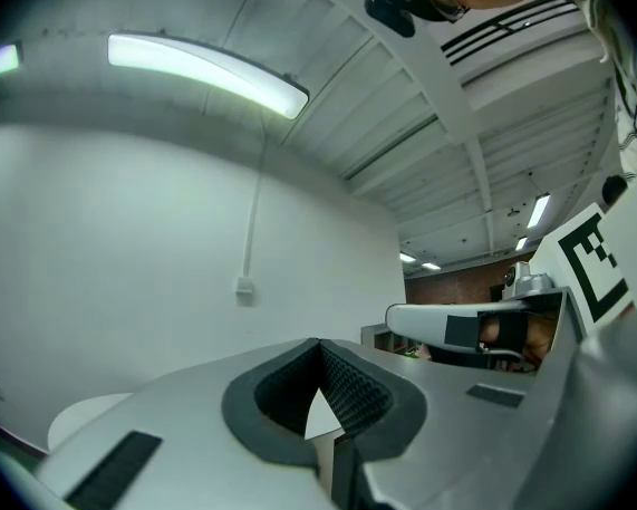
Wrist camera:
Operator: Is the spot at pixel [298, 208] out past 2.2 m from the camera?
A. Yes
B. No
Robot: B. No
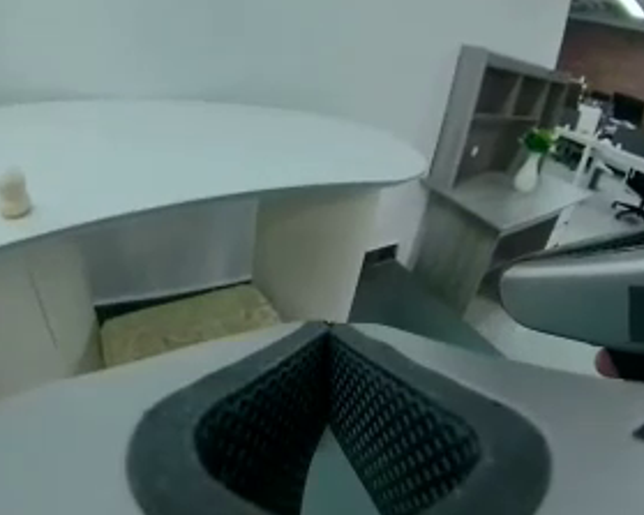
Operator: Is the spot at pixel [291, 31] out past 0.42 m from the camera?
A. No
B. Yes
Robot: B. Yes
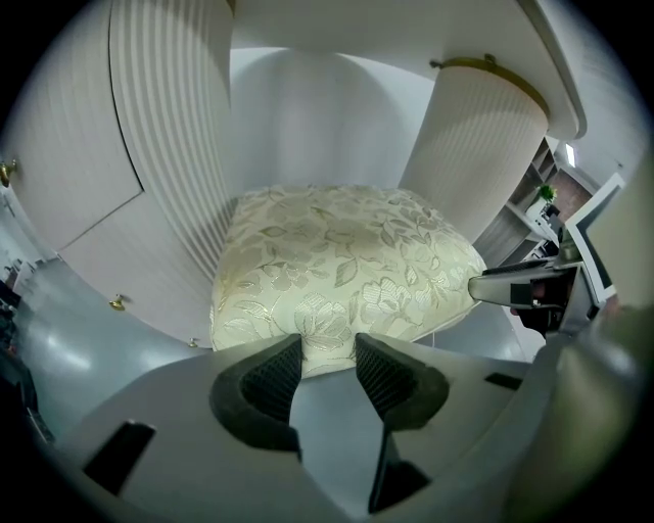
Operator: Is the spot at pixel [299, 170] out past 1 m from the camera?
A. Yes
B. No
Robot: B. No
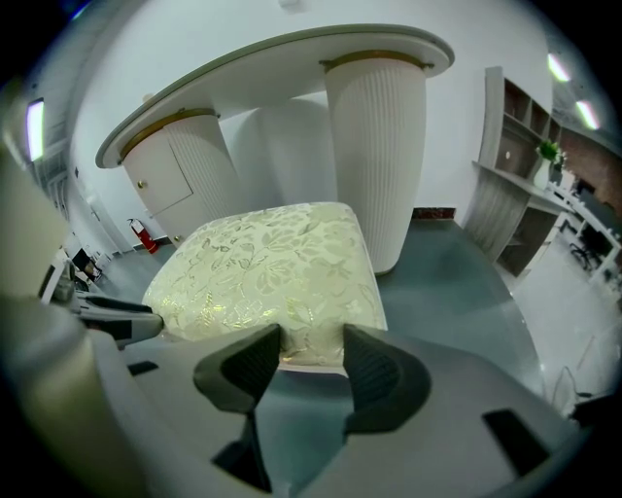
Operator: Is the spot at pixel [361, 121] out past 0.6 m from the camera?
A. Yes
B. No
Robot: B. No
